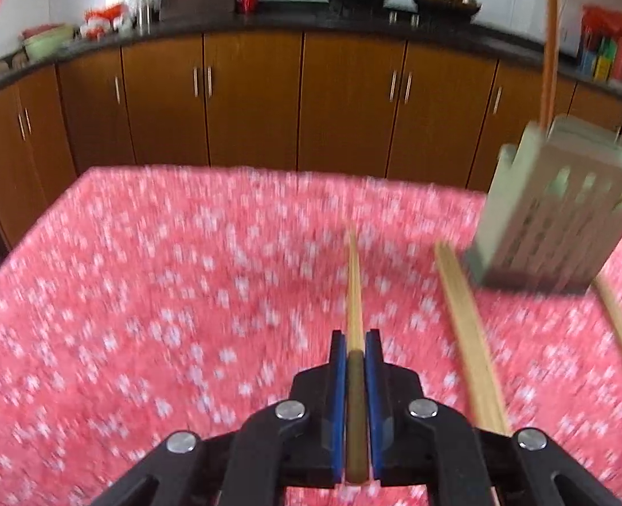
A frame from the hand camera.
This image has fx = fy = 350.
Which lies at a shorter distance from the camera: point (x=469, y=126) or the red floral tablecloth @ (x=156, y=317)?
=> It looks like the red floral tablecloth @ (x=156, y=317) is nearer.
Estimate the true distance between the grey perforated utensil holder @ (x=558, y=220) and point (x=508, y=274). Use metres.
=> ~0.064 metres
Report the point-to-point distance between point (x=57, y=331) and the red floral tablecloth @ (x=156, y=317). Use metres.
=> They're about 0.090 metres apart.
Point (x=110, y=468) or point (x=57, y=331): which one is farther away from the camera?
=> Point (x=57, y=331) sits farther back.
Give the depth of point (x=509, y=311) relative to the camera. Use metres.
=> 0.249 metres, roughly.
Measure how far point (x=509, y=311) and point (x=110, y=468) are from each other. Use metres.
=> Approximately 0.304 metres.
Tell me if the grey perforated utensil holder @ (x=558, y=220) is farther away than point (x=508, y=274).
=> Nope.
